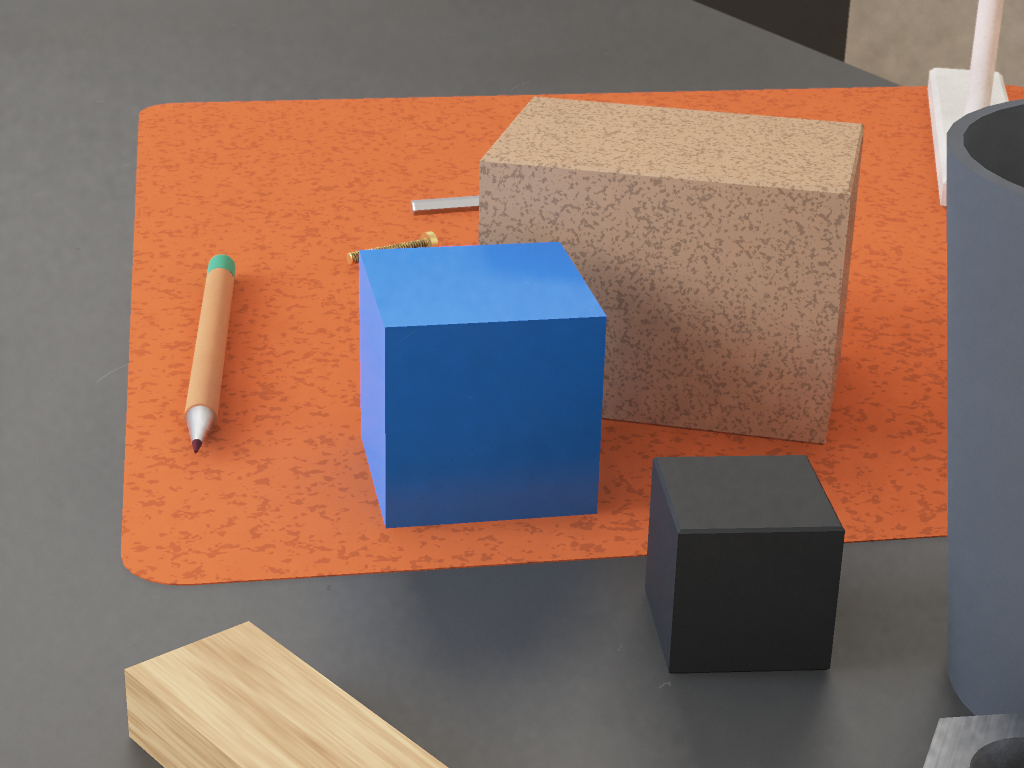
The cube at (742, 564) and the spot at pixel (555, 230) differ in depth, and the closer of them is the cube at (742, 564).
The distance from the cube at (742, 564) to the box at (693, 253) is twelve centimetres.
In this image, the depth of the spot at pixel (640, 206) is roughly forty-six centimetres.
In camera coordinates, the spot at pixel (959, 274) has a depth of thirty-three centimetres.
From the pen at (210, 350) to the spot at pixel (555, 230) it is ten centimetres.
